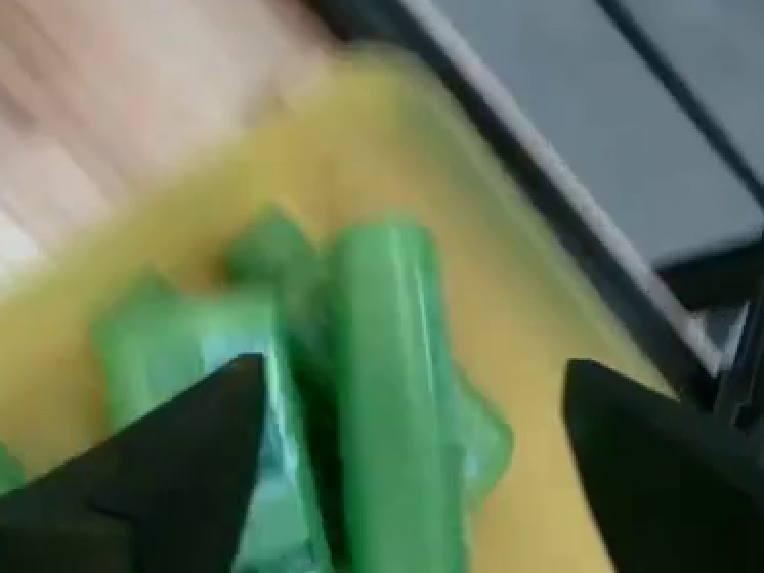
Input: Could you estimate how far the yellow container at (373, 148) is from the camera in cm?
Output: The camera is 16.0 centimeters from the yellow container.
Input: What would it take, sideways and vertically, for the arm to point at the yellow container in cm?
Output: Roughly 0.5 centimeters left and 2.7 centimeters up.
